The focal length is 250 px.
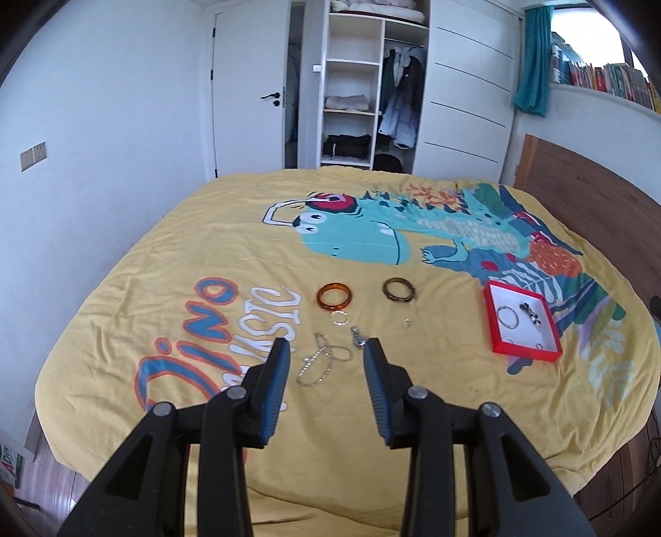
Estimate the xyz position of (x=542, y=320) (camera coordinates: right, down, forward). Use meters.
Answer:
(0.576, 0.111, 0.491)

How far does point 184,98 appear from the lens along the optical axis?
1.495m

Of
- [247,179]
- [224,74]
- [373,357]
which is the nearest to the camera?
[373,357]

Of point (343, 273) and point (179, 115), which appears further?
point (179, 115)

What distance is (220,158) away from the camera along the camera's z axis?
206.0 cm

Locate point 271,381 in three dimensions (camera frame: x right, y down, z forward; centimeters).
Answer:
(-2.0, 3.8, 8.6)

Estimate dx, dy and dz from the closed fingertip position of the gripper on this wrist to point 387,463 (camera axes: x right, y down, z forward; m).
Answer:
(0.085, 0.226, 0.151)

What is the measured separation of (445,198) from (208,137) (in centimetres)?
213.6

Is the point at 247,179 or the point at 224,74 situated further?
the point at 224,74

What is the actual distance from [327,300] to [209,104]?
7.564 feet

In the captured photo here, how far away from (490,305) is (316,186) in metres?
0.863

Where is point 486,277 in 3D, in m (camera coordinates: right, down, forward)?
(0.456, -0.003, 0.626)

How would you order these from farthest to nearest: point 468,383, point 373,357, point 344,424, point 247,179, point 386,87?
point 386,87, point 247,179, point 468,383, point 344,424, point 373,357

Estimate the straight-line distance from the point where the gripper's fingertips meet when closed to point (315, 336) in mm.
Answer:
346

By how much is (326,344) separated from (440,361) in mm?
219

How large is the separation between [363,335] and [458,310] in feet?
0.801

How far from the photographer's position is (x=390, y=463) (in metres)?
0.281

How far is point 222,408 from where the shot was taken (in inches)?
2.69

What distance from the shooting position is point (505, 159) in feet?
4.728

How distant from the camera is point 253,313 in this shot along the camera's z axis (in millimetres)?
492

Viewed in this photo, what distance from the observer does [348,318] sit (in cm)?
51.4

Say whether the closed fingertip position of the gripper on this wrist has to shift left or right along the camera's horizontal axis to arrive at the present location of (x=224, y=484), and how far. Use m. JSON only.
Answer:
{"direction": "left", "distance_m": 0.024}

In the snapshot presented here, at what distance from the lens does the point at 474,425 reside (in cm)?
6.4

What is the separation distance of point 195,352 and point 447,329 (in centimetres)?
49.9

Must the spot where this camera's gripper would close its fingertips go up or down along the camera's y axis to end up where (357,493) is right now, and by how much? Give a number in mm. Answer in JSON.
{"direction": "down", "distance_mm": 249}

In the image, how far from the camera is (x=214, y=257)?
0.634 metres

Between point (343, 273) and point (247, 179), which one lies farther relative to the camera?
point (247, 179)
